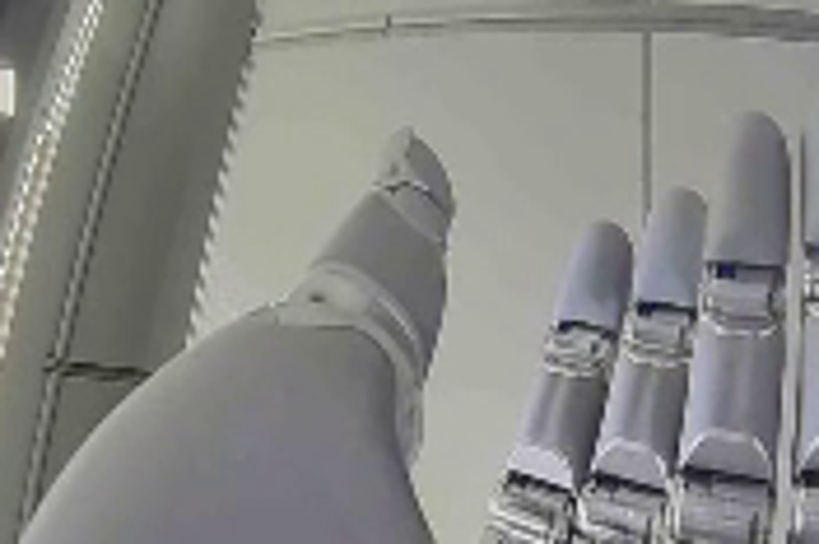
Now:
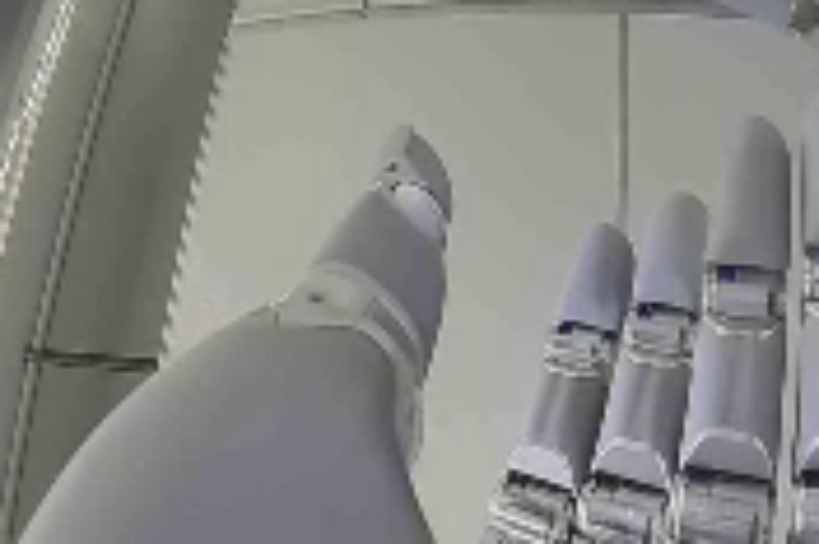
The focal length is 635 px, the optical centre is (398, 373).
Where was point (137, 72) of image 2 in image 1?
[159, 86]
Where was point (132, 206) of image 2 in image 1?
[154, 221]
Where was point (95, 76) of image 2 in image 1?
[117, 90]
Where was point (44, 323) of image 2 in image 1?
[65, 334]
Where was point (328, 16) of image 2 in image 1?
[351, 34]
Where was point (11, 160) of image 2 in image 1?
[34, 171]
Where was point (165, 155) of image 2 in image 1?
[187, 171]
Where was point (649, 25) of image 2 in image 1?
[670, 43]
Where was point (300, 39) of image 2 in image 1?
[323, 57]
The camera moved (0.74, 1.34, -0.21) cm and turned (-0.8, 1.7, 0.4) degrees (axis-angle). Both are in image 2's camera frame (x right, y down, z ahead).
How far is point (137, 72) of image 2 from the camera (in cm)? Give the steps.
Same point in image 1: (159, 86)
Lens distortion: too large to triangulate
Depth by eye: about 156.0 cm
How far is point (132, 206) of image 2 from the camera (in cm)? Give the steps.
Same point in image 1: (154, 221)
Lens distortion: too large to triangulate
Depth by eye: about 151.2 cm
